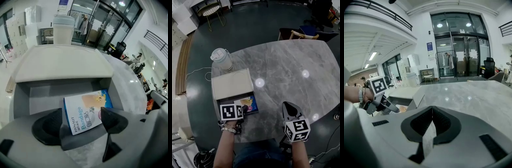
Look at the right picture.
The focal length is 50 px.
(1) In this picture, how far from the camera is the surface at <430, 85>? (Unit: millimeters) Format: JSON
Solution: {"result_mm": 542}
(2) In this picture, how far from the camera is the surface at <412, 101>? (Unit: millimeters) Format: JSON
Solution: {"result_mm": 243}
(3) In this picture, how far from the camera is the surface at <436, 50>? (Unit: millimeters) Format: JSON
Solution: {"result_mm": 2268}
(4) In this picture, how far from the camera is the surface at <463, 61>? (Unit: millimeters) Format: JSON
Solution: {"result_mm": 2207}
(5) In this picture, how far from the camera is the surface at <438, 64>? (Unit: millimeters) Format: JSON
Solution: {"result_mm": 2648}
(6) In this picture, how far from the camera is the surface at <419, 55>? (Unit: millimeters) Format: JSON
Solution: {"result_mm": 2579}
